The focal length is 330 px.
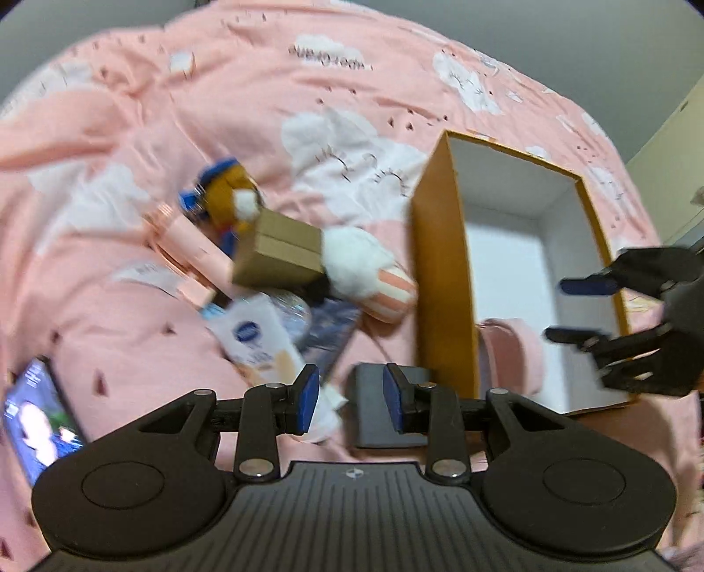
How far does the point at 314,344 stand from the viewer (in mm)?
254

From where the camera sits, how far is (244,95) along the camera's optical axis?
0.388m

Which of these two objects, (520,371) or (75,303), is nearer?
(75,303)

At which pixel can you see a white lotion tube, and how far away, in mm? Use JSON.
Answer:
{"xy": [259, 343], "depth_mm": 212}

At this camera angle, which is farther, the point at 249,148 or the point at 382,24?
the point at 382,24

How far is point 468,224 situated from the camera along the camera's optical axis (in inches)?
16.52

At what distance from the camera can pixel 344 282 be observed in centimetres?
28.4

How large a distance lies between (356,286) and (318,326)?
0.159 ft

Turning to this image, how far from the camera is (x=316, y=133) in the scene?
372mm

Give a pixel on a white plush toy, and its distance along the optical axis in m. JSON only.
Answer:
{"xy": [365, 264], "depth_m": 0.288}

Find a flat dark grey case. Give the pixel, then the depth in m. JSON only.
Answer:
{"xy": [374, 423], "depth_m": 0.252}

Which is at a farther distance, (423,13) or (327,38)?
(423,13)

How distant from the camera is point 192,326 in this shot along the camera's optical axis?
22.1 centimetres

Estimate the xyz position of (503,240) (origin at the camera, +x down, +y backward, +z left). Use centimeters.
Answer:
(-7.5, -42.4, -20.8)

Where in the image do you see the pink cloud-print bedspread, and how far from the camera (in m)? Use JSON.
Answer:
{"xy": [263, 88], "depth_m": 0.414}

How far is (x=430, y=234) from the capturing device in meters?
0.343

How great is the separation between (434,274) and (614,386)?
20.1 centimetres

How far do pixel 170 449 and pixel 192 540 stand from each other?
2.7cm

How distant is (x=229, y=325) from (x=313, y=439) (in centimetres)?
10.3

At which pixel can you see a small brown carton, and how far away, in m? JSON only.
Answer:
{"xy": [281, 252], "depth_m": 0.246}

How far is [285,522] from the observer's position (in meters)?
0.047

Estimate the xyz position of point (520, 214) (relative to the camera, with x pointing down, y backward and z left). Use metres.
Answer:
(-0.119, -0.440, -0.251)
